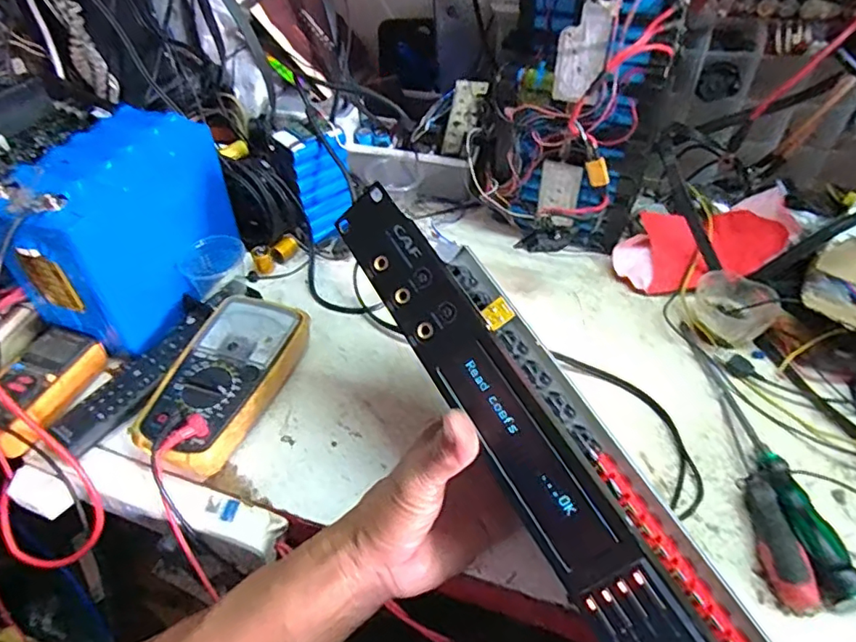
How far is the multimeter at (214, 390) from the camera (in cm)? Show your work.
Edges: (285, 305), (164, 468)
Actual span across the view ≈ 17.6 cm
Span in the image = sqrt((285 - 164)^2 + (468 - 305)^2) = 203 px
Focal length ≈ 540 px
Distance = focal length * actual span / span in the image = 540 * 17.6 / 203 = 46.8 cm
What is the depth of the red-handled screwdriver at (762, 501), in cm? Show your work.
Edges: (699, 350), (805, 615)
Actual span across the view ≈ 21.0 cm
Span in the image = sqrt((805 - 699)^2 + (615 - 350)^2) = 285 px
Distance = focal length * actual span / span in the image = 540 * 21.0 / 285 = 39.8 cm
